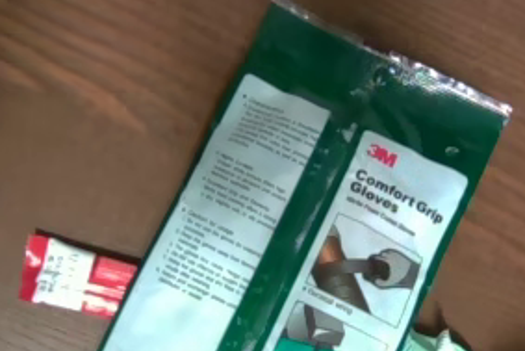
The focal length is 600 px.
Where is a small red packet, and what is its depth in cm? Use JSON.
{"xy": [78, 279], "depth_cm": 30.0}
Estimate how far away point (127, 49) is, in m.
0.326
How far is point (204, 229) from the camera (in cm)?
29.9
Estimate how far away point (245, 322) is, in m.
0.294
